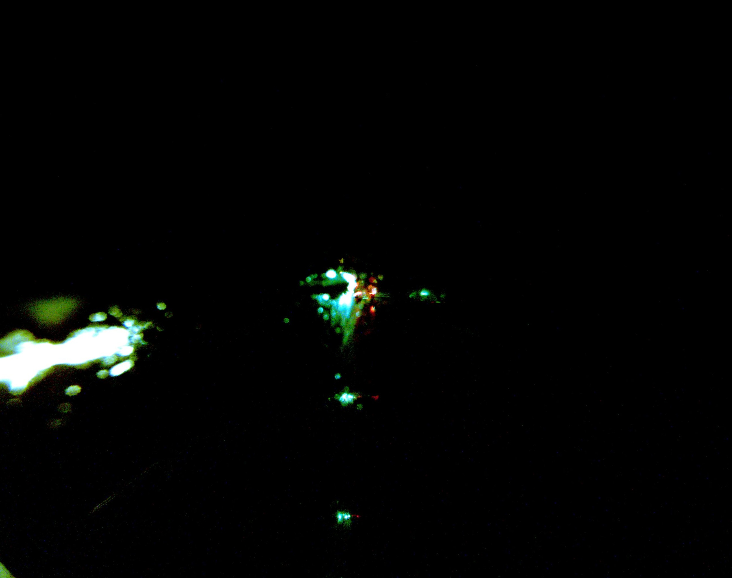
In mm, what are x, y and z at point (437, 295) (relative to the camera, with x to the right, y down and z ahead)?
(6229, 789, 25927)

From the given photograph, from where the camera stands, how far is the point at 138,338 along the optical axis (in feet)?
11.1

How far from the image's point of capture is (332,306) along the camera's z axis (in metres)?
52.7

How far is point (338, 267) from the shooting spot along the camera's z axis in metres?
53.1

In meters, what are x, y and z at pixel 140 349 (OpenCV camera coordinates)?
(-2.73, 0.73, 3.24)

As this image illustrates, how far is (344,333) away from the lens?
381 inches

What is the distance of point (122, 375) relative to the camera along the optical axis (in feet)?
9.90

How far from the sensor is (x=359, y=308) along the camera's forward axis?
24448mm

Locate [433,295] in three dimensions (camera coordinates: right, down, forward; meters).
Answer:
(5.85, 0.79, 25.82)

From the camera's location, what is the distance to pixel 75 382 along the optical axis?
9.74 ft

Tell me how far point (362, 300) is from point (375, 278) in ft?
95.4

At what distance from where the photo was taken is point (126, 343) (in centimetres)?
332

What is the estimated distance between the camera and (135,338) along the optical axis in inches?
133

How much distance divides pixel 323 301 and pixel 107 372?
50166 mm
